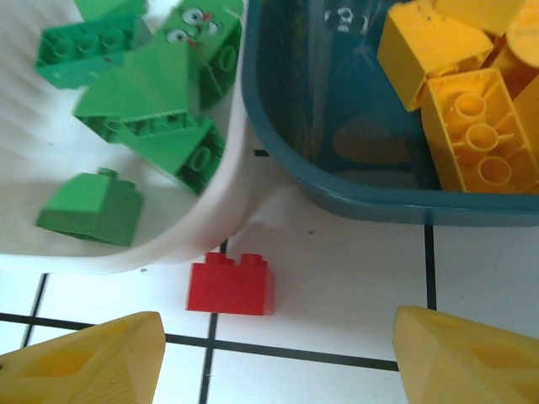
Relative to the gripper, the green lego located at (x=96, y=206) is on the left.
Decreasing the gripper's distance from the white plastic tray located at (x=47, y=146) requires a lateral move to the left.
